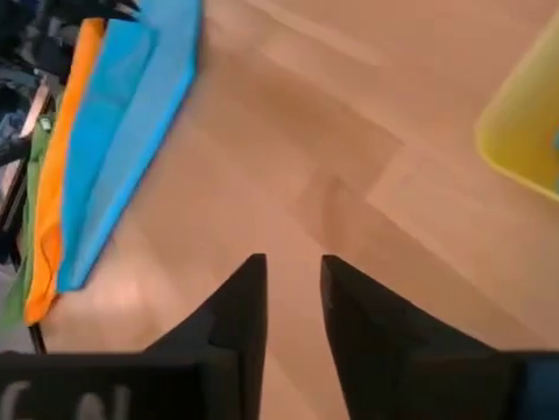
The spot at (147, 324) is at a depth of 0.403 meters.
The image puts the spot at (275, 394) at a depth of 0.290 meters.
From the look of it, the spot at (322, 149) is 0.298 meters from the camera.
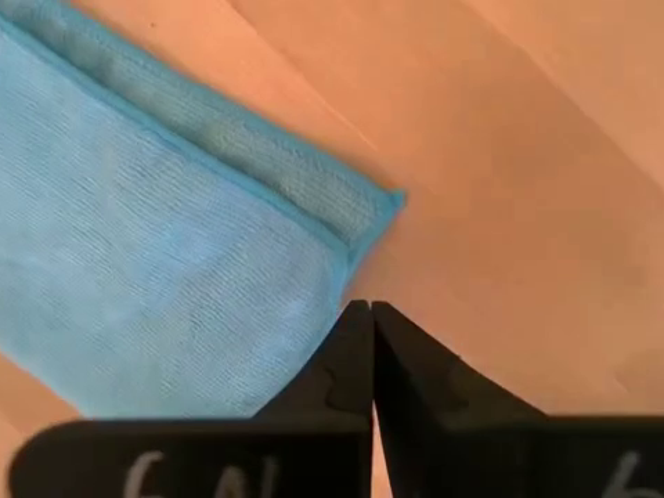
The spot at (325, 26) is at a depth of 0.142 meters.
The image puts the spot at (562, 447) at a depth of 0.033 meters.
From the look of it, the spot at (533, 155) is 0.133 meters from the camera.
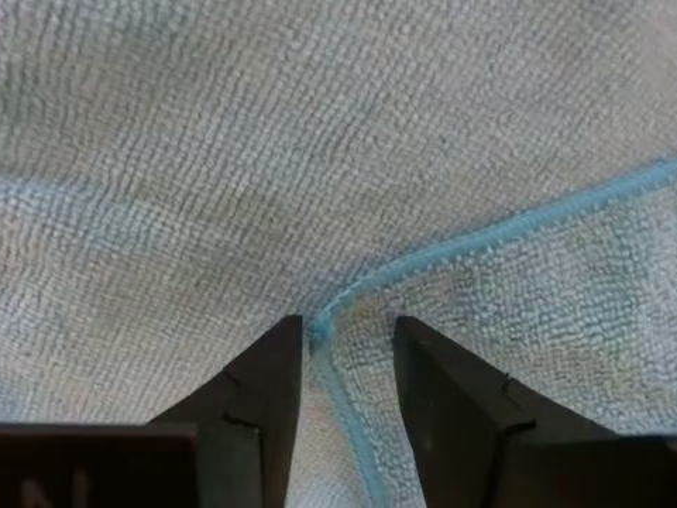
The spot at (50, 206) is at a depth of 0.092 meters.
The image puts the spot at (655, 178) at a depth of 0.111 meters.
From the look of it, the spot at (632, 416) is 0.132 meters from the camera.
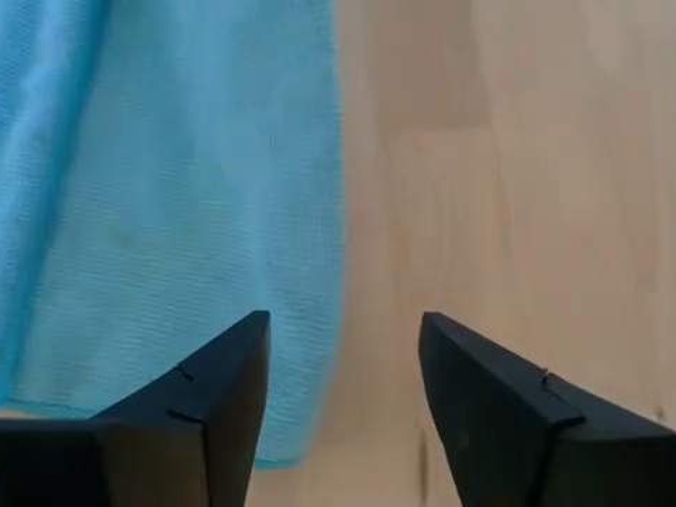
The spot at (610, 182) is at a depth of 0.189 meters.
The image puts the spot at (95, 64) at a depth of 0.167 meters.
From the look of it, the spot at (234, 283) is 0.159 meters from the camera.
